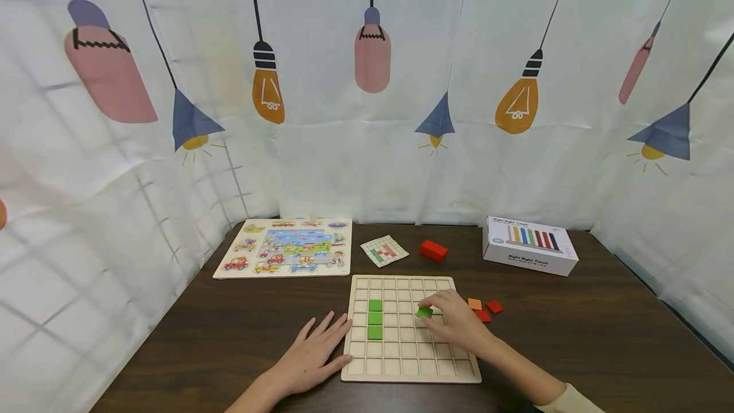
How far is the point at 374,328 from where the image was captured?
1.610 ft

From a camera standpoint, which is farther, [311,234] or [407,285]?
[311,234]

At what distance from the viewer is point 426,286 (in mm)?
575

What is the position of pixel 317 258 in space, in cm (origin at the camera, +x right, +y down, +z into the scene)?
(-14.4, 13.6, 63.5)

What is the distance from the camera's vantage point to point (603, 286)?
59.2cm

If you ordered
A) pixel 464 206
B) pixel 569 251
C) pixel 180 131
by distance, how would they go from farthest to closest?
pixel 464 206
pixel 569 251
pixel 180 131

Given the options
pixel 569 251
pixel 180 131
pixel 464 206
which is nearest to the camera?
pixel 180 131

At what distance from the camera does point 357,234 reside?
726 millimetres

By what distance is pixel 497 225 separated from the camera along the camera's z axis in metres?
0.680

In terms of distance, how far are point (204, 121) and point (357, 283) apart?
511mm

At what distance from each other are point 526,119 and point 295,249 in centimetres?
62.6

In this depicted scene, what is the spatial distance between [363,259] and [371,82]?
44.0 centimetres

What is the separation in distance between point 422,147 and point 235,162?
46.9 centimetres

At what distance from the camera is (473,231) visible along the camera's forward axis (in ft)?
2.514

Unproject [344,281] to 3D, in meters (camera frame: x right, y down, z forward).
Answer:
(-0.073, 0.182, 0.585)

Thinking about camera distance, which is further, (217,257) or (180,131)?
(217,257)

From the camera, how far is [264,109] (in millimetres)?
593

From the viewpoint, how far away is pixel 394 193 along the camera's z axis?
726 millimetres

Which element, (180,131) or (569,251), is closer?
(180,131)

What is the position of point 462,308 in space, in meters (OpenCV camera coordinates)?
(0.140, 0.186, 0.437)

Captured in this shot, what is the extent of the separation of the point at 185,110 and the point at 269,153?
195 mm

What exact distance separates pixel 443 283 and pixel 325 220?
0.377 metres

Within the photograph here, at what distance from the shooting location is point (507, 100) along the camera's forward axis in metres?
0.554
